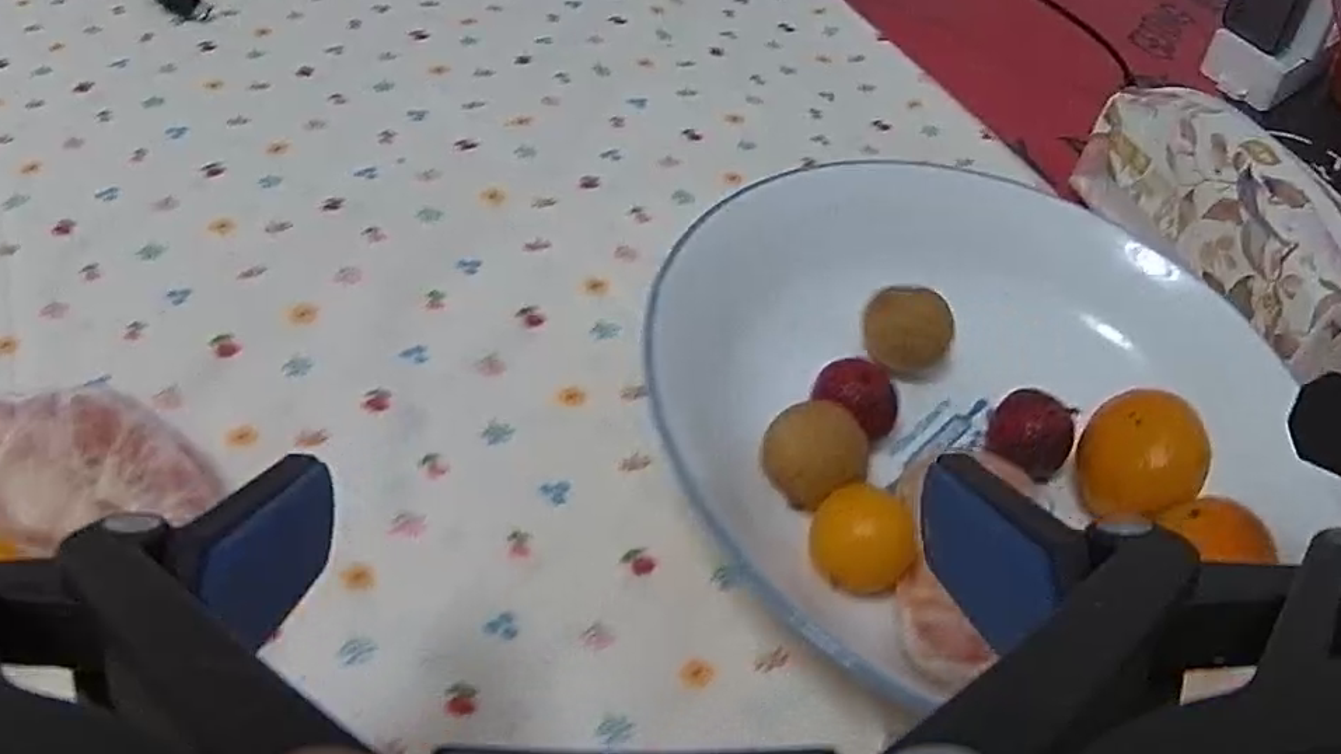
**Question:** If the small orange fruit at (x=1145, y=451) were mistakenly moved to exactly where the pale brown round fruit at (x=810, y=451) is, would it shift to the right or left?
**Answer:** Left.

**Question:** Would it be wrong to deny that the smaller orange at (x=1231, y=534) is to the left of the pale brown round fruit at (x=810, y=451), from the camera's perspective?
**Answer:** No.

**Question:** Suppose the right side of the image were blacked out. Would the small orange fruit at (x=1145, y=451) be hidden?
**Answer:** Yes.

